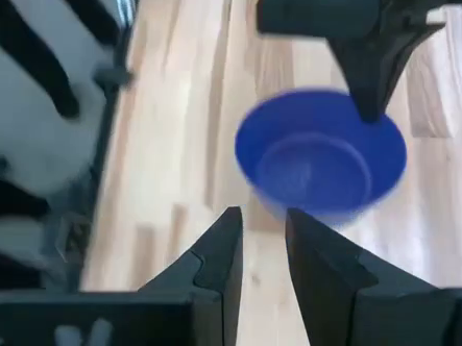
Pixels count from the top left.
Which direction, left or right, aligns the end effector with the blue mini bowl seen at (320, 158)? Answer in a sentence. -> Relative to the end effector, the blue mini bowl seen at (320, 158) falls on the right.
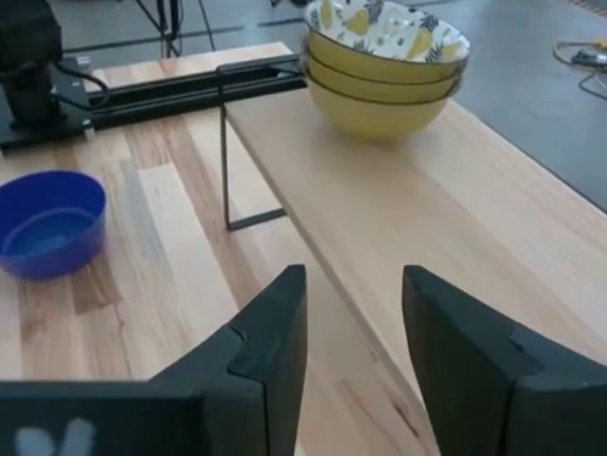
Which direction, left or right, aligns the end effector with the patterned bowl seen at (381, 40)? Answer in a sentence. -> Relative to the end effector, the patterned bowl seen at (381, 40) falls on the right.
